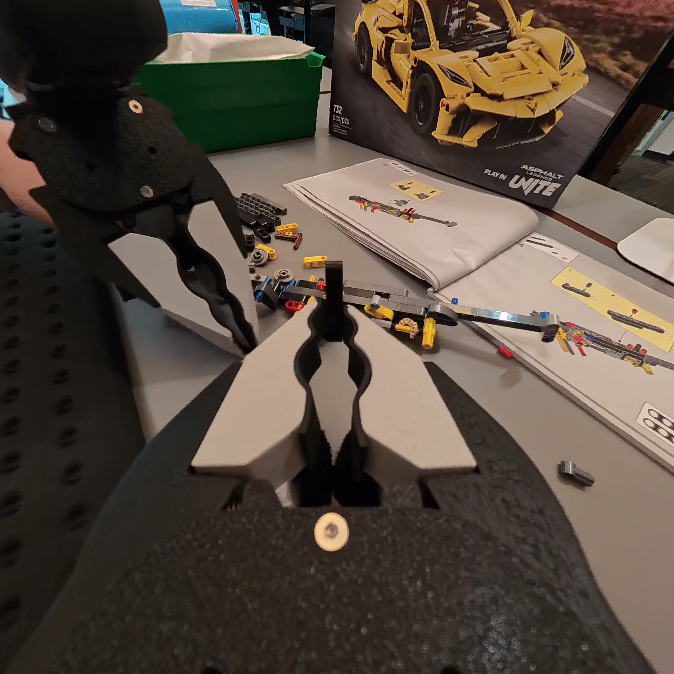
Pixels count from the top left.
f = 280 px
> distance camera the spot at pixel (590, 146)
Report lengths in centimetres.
32.4cm
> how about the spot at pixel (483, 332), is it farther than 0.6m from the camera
no
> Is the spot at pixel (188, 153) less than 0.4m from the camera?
yes
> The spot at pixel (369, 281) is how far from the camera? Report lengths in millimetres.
274mm
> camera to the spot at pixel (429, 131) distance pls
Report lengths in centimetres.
41.2cm
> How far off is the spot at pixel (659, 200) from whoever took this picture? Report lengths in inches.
79.4in
